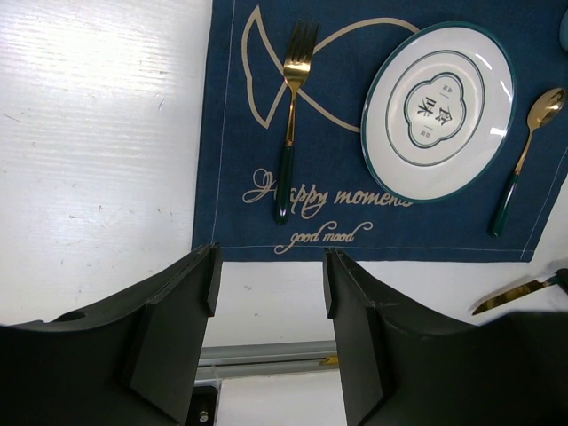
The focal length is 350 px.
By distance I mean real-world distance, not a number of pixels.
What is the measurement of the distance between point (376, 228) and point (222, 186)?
0.607 feet

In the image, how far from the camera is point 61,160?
0.975ft

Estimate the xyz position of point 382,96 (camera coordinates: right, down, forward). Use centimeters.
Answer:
(9.7, -11.8, 34.1)

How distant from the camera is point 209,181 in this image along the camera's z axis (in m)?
0.335

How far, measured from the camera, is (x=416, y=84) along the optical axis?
34.6 cm

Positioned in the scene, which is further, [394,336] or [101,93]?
[101,93]

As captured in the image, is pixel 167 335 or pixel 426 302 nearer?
pixel 167 335

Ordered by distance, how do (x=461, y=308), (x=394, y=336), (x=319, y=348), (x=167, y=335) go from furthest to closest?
(x=461, y=308), (x=319, y=348), (x=167, y=335), (x=394, y=336)

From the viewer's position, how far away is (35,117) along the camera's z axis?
281 mm

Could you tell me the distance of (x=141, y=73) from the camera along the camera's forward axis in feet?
0.943

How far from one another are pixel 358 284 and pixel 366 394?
0.097 feet

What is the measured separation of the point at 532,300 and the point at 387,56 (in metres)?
0.454

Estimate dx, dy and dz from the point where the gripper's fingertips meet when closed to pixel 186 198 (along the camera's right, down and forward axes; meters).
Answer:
(-0.088, -0.034, 0.188)

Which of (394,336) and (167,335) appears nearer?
(394,336)

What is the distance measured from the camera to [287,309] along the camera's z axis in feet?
1.383

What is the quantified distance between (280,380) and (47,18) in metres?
0.450

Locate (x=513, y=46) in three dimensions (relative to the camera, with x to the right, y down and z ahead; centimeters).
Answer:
(23.9, -17.7, 36.0)

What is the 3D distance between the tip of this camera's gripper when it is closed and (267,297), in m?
0.270

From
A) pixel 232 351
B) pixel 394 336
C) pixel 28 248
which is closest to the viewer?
pixel 394 336

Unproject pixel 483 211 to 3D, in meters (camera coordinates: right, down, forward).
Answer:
(0.251, -0.006, 0.437)

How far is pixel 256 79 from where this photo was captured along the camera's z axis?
309 mm

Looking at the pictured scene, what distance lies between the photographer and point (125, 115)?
0.297 meters

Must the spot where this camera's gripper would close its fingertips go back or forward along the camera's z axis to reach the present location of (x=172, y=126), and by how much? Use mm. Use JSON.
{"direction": "forward", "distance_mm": 160}

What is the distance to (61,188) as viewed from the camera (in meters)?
0.306

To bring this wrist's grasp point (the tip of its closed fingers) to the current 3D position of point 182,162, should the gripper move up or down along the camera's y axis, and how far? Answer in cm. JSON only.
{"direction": "up", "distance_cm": 6.6}

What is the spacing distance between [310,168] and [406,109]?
11.5 cm

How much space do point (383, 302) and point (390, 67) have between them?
0.993 ft
